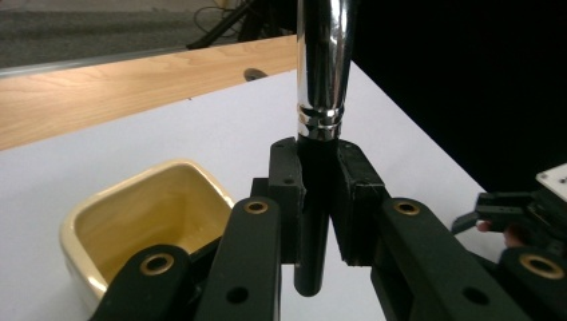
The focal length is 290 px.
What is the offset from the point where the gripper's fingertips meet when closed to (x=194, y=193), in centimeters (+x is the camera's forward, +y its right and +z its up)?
(8.4, -7.0, -1.6)

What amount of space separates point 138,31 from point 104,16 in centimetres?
14.3

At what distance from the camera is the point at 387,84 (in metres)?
0.72

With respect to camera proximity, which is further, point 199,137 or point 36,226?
point 199,137

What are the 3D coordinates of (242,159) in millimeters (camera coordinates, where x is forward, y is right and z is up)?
(354, -48, 0)

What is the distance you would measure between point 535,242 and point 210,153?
40.1cm

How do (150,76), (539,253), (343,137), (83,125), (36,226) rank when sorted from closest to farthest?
(539,253) → (36,226) → (83,125) → (150,76) → (343,137)

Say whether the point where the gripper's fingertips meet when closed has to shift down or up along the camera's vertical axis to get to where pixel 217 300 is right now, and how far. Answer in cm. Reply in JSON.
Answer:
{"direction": "down", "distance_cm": 1.6}

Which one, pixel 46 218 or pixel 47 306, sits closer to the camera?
pixel 47 306

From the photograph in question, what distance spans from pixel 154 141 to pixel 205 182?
157 mm

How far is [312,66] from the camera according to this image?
0.258 ft

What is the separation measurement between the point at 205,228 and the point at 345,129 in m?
0.32

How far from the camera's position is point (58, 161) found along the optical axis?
0.854 ft

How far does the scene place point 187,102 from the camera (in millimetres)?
362

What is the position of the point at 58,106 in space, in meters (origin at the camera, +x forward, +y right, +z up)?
(0.303, -0.237, 0.057)

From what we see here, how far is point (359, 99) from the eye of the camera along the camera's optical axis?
54.2 cm

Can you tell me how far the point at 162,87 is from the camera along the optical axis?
14.94 inches

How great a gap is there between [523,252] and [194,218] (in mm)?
197

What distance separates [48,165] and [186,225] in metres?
0.14

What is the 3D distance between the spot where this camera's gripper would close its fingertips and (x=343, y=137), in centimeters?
35.9

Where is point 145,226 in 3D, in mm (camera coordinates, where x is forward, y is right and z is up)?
(205, -97, -47)

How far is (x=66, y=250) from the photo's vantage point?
13.4 centimetres

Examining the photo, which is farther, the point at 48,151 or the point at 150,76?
the point at 150,76

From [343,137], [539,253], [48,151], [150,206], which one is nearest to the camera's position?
[539,253]

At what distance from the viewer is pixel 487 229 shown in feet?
1.24

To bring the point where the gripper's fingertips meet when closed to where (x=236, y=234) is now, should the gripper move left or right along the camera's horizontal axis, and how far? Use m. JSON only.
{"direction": "left", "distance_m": 0.021}

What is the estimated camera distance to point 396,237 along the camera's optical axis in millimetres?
64
